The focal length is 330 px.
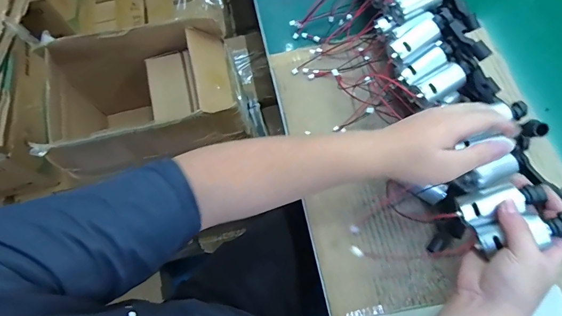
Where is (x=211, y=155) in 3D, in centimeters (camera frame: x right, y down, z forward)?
(-7.7, -0.3, 36.6)

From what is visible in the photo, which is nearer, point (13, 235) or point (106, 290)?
point (13, 235)

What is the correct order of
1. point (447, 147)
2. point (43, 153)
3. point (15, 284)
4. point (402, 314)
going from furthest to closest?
point (43, 153) → point (402, 314) → point (447, 147) → point (15, 284)

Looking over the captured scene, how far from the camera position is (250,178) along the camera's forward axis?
0.376m

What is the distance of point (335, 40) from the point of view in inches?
22.09

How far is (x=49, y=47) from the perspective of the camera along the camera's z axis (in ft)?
1.981

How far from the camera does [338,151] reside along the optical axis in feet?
1.172

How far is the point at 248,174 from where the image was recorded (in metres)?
0.374

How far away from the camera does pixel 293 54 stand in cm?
56.7

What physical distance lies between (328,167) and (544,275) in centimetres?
22.0

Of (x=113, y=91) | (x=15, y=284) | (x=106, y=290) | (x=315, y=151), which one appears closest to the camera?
(x=15, y=284)

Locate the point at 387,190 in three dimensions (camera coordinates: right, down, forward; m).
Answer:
(0.146, 0.045, 0.457)

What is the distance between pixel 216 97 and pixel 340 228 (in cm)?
32.5

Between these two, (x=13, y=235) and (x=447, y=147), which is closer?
(x=13, y=235)

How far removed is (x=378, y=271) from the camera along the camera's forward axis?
421mm

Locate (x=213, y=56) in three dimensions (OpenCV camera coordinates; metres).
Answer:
(-0.132, -0.198, 0.648)

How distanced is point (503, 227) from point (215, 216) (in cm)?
30.3

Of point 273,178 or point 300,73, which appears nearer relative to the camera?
point 273,178

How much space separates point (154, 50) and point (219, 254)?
427 mm

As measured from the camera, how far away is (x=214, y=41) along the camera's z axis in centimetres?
66.2

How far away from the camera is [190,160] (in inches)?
14.37

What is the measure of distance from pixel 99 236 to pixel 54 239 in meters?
0.030

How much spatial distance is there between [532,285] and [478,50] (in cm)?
27.5
